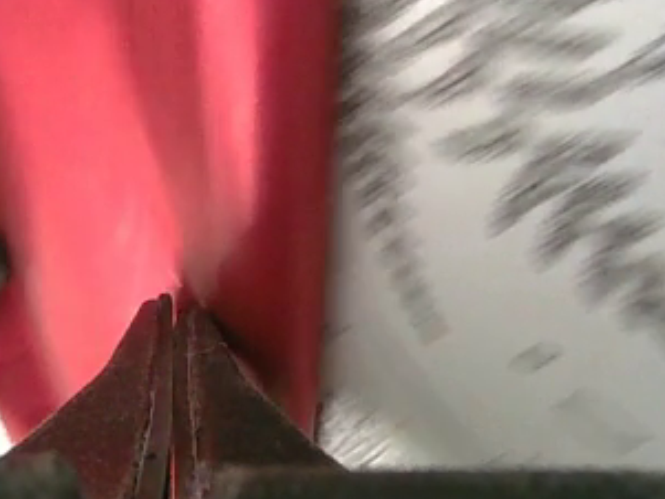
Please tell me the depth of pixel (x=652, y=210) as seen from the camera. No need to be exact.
Pixel (x=652, y=210) sits about 9 centimeters away.

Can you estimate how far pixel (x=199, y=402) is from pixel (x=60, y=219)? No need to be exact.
It's about 10 centimeters.

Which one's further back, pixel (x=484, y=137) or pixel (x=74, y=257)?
Pixel (x=74, y=257) is farther.

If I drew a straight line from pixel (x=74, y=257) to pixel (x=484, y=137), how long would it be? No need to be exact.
Roughly 12 centimeters in a straight line.

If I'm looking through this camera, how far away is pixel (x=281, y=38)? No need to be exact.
Roughly 11 centimeters.

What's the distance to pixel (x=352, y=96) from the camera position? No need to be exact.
Pixel (x=352, y=96) sits about 11 centimeters away.

